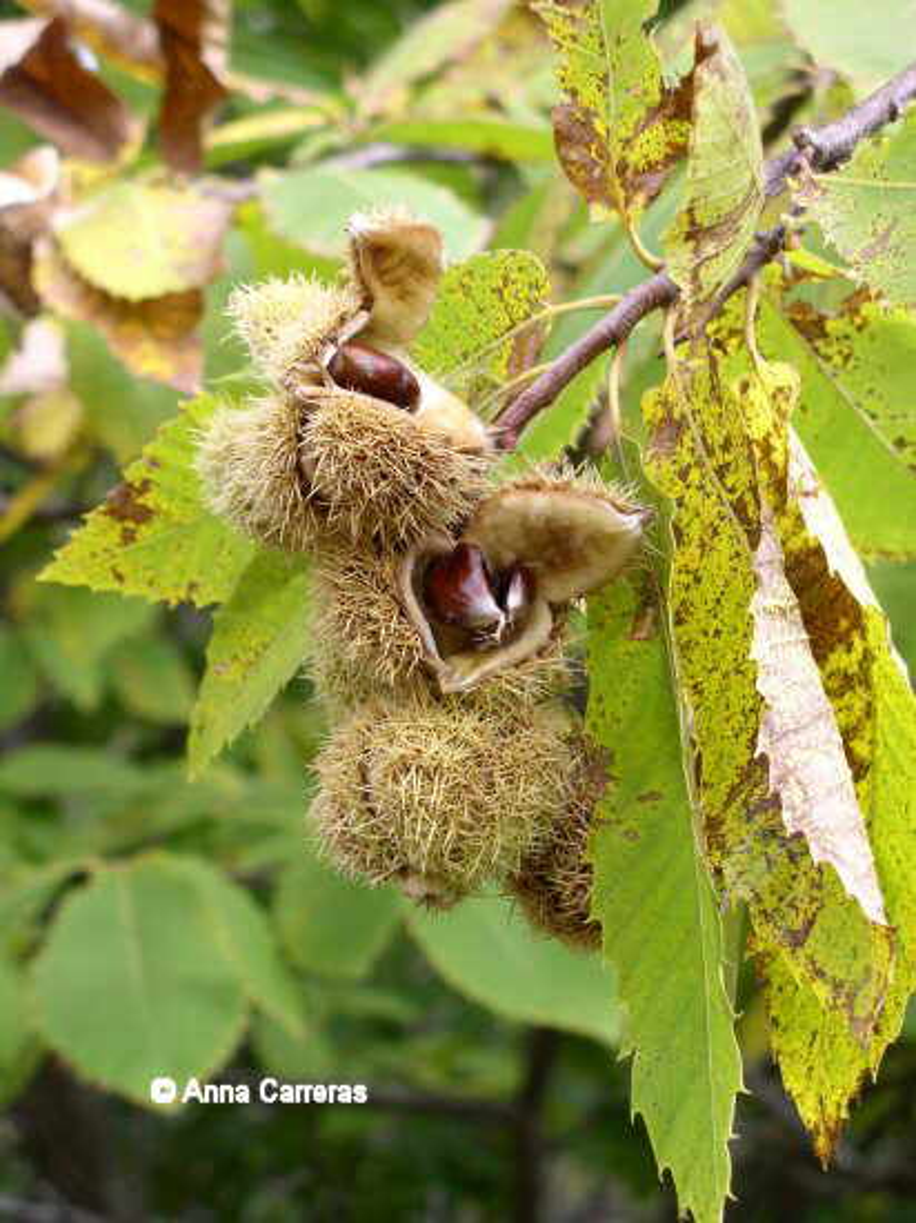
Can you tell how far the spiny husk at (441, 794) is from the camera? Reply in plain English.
In this image, the depth of the spiny husk at (441, 794) is roughly 43.8 cm.
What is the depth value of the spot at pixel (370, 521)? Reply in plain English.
The spot at pixel (370, 521) sits 45.2 cm from the camera.
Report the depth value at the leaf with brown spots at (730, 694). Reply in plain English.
The leaf with brown spots at (730, 694) sits 43.7 cm from the camera.
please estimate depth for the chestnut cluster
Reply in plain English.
The distance from the camera to the chestnut cluster is 46.1 cm.
